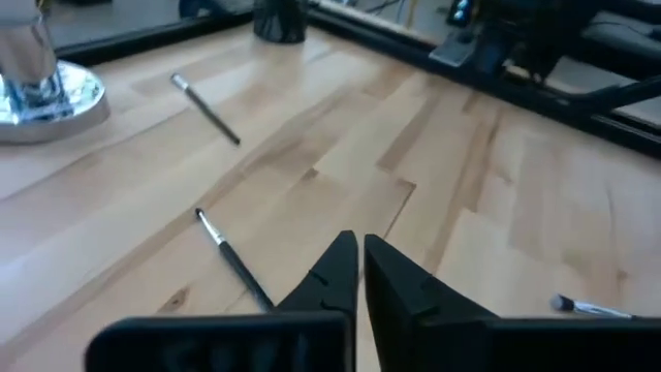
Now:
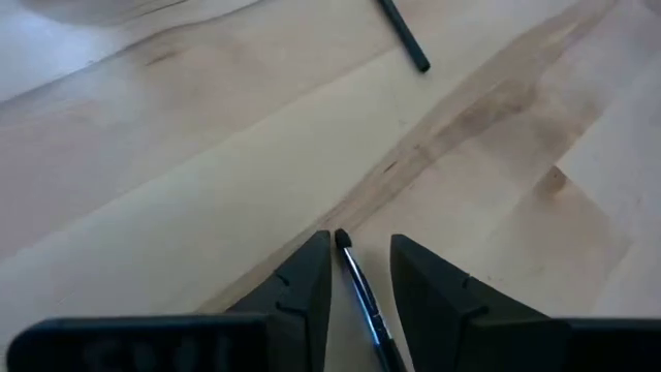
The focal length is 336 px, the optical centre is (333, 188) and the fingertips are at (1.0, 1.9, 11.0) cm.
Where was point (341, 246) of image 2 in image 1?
[198, 213]
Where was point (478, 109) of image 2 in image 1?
[270, 152]
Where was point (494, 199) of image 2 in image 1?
[279, 187]
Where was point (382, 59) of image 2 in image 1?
[214, 142]
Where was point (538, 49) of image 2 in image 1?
[303, 120]
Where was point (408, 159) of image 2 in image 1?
[231, 180]
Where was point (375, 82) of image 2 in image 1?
[210, 152]
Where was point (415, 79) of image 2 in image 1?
[233, 147]
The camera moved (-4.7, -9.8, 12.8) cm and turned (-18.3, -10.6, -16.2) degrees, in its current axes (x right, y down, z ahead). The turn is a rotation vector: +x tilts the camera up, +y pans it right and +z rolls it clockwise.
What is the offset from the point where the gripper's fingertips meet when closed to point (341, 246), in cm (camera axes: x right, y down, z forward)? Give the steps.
In image 1: (198, 213)
Lens distortion: small
Corrected for the turn = (198, 213) rotated by (18.3, 10.6, 16.2) degrees = (275, 76)
Shift in y = 76 - 246 = -170 px
Pixels from centre = 76 - 188 = -112 px
Depth = (focal length · move down - pixels from centre · move ahead) / shift = (336 · (-9.8) - (-112) · 12.8) / (-170) = (-3292.8 - (-1433.6)) / (-170) = -1859.2 / (-170) = 10.9 cm
Right of the camera = (x - centre x) · depth / focal length = (341 - 333) · 10.9 / 336 = 0.3 cm
Down from the camera = (y - centre y) · depth / focal length = (246 - 188) · 10.9 / 336 = 1.9 cm
From the fingertips = (right, down, depth) - fingertips = (0.3, 1.9, 10.9) - (1.0, 1.9, 11.0) = (-0.7, 0.0, -0.1) cm
Would the fingertips close on that exact spot? yes
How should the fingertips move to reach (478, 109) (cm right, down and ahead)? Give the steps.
In image 1: (270, 152)
Lens distortion: small
Corrected for the turn = (270, 152) rotated by (18.3, 10.6, 16.2) degrees = (359, 29)
Shift in x = 359 - 478 = -119 px
Pixels from centre = 359 - 333 = 26 px
Depth = (focal length · move right - pixels from centre · move ahead) / shift = (336 · (-4.7) - 26 · 12.8) / (-119) = (-1579.2 - 332.8) / (-119) = -1912 / (-119) = 16.1 cm
Right of the camera = (x - centre x) · depth / focal length = (478 - 333) · 16.1 / 336 = 6.9 cm
Down from the camera = (y - centre y) · depth / focal length = (109 - 188) · 16.1 / 336 = -3.8 cm
From the fingertips = (right, down, depth) - fingertips = (6.9, -3.8, 16.1) - (1.0, 1.9, 11.0) = (5.9, -5.7, 5.1) cm
Would the fingertips close on that exact spot? no
